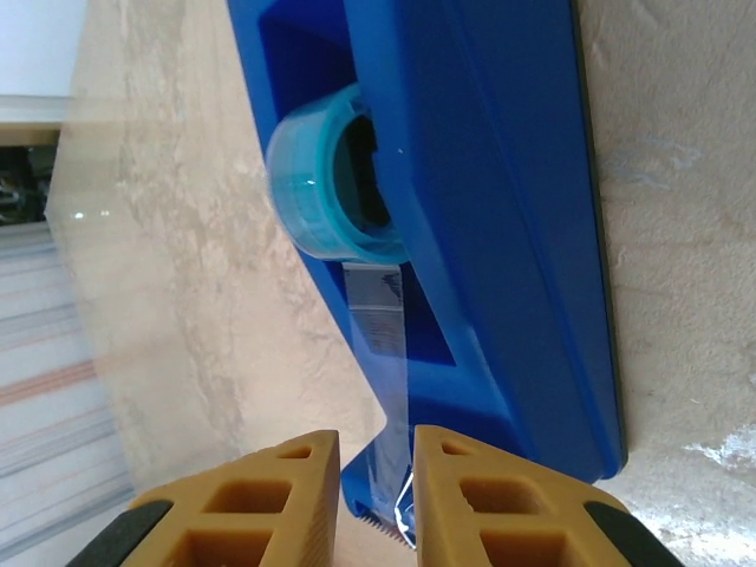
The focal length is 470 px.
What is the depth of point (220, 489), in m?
0.069
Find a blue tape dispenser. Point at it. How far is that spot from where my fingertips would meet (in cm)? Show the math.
Where the fingertips would meet: pixel (378, 448), depth ≈ 9.4 cm
Blue tape dispenser: pixel (423, 124), depth ≈ 8.3 cm
Ahead = object depth − fingertip depth = 8.3 − 9.4 = -1.1 cm
Right of the fingertips ≈ 0.8 cm
Down from the fingertips ≈ -6.2 cm
Straight-line distance = √(ahead² + right² + down²) = √((-1.1)² + 0.8² + (-6.2)²) = 6.3 cm
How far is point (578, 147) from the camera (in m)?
0.114
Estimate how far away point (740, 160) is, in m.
0.103
